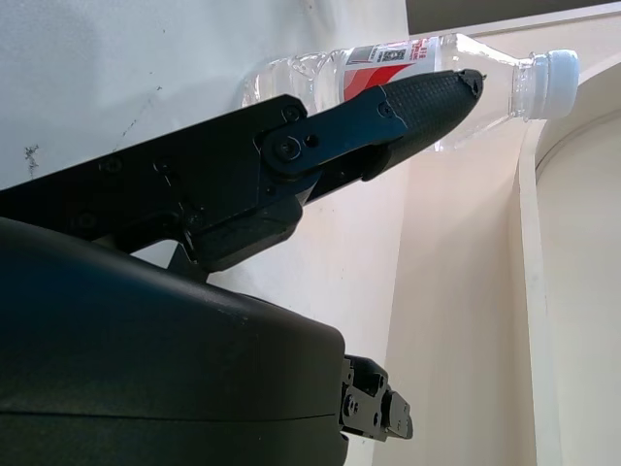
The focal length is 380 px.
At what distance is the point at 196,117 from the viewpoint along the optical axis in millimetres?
185

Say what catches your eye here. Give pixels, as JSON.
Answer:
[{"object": "bottle", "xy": [408, 64]}]

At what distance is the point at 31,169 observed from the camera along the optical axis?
11.5 centimetres
